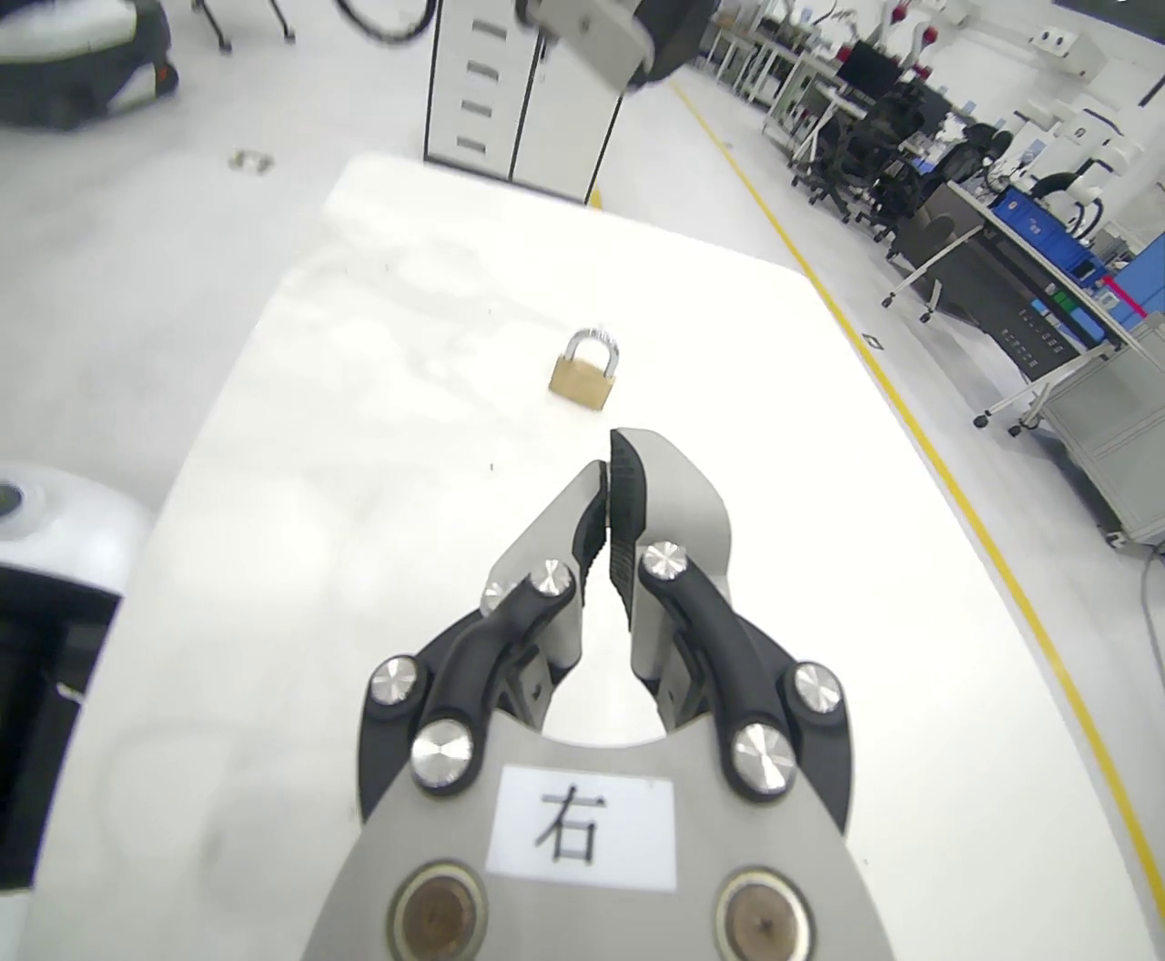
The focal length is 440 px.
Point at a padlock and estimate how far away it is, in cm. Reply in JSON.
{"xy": [585, 374], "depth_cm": 31.5}
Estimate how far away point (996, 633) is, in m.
0.330
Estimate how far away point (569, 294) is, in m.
0.419
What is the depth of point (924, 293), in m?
3.183
